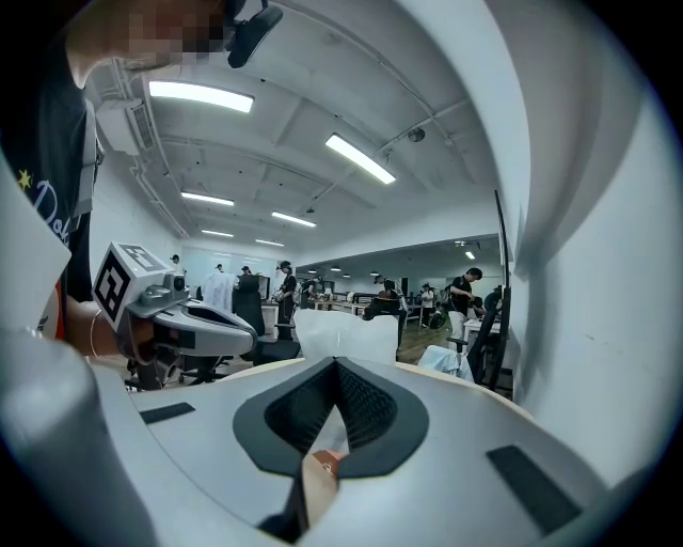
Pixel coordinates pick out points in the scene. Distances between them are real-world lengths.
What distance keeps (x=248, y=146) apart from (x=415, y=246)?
3902 mm

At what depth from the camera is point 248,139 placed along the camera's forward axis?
6.734 ft

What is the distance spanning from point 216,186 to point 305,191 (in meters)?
2.616

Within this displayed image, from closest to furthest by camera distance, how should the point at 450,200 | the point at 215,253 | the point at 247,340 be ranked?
the point at 247,340 < the point at 450,200 < the point at 215,253

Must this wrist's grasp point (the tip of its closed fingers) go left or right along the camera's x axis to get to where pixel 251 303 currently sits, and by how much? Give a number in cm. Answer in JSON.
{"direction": "left", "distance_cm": 94.5}

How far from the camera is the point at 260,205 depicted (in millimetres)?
4766

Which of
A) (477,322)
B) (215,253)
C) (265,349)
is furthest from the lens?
(215,253)

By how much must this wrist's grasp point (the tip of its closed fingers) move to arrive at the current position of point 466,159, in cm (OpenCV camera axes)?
(203.7, -188.3, 165.7)

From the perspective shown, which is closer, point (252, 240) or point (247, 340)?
point (247, 340)

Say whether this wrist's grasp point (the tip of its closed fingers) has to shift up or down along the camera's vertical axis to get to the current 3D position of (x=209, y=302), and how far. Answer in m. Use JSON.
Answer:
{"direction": "down", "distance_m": 0.219}

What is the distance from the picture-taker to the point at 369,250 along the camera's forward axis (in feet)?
13.969

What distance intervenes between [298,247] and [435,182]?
4.715m

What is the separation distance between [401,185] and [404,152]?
1121mm

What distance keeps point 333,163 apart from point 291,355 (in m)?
3.245

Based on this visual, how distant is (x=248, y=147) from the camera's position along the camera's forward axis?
7.348 feet

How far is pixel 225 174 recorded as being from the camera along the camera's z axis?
309.4cm

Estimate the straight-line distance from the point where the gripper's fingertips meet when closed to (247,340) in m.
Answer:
0.099

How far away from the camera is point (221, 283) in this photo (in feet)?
4.686

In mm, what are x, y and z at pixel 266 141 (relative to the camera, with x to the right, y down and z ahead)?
(-1247, -2348, 2157)

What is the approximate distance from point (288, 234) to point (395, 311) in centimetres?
515.8

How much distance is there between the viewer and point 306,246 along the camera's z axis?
18.939 feet

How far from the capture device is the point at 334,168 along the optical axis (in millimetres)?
2850

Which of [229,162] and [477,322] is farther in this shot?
[229,162]

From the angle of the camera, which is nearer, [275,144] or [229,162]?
[275,144]

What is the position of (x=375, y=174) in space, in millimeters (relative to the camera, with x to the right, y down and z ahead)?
(570, -1550, 2166)

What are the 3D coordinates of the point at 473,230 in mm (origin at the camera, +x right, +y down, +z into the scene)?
(2381, -806, 2252)

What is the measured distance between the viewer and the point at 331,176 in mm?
3114
